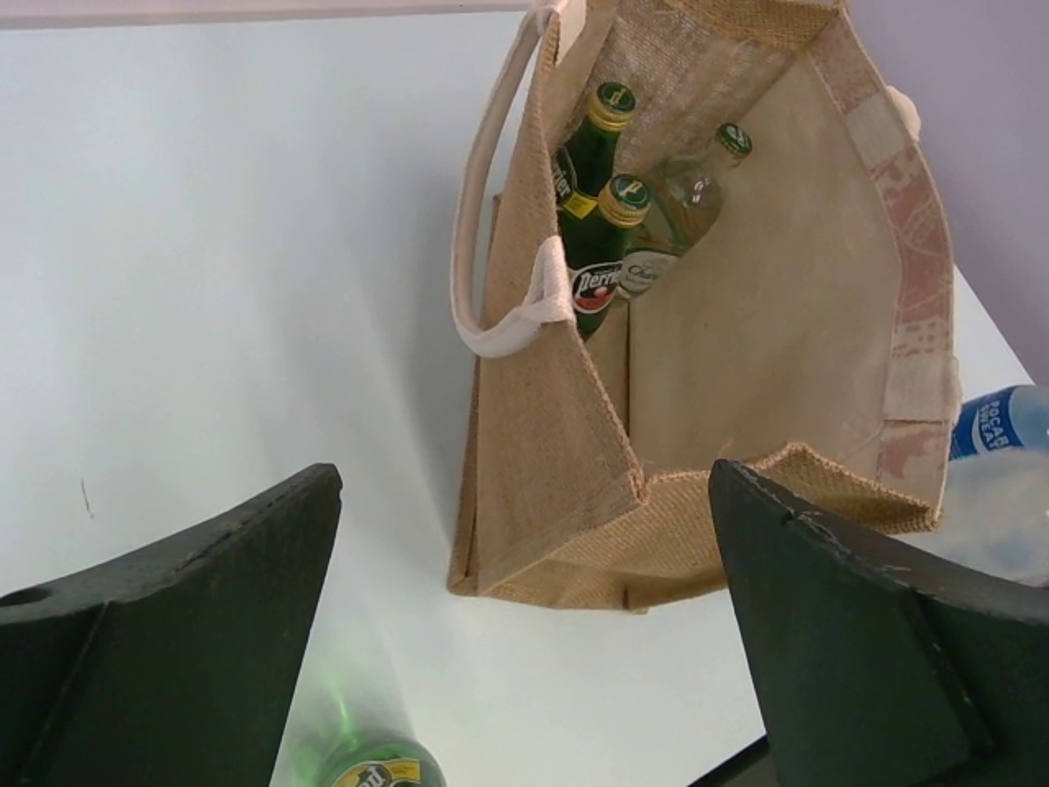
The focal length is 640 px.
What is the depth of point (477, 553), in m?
0.432
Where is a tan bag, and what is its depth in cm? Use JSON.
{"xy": [771, 377], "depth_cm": 42.1}
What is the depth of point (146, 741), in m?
0.077
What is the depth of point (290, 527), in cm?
12.0
